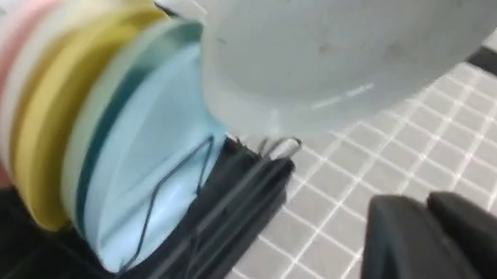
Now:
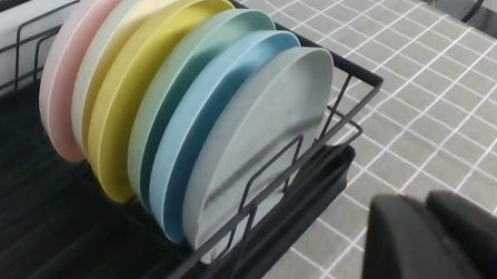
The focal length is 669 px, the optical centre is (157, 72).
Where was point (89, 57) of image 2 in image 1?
[15, 73]
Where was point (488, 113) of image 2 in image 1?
[421, 119]
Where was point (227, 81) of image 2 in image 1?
[165, 97]
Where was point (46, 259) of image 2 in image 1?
out of view
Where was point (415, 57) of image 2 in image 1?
hidden
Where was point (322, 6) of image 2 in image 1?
hidden
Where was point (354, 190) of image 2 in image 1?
[294, 204]
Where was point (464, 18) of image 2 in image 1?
hidden
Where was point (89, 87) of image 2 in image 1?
[15, 106]
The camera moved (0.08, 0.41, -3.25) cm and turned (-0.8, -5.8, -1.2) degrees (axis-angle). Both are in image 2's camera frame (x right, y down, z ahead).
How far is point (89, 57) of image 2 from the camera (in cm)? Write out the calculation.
Match in image 1: (15, 73)
Lens distortion: small
Corrected for the turn = (15, 73) rotated by (0.8, 5.8, 1.2) degrees = (85, 61)
Parallax in x = 85 - 89 = -4 px, too small to triangulate
Depth by eye: about 48.7 cm
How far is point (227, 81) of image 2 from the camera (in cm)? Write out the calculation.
Match in image 1: (165, 97)
Lens distortion: small
Corrected for the turn = (165, 97) rotated by (0.8, 5.8, 1.2) degrees = (233, 89)
Parallax in y = 89 - 81 = 8 px, too small to triangulate
Depth by eye: about 45.7 cm
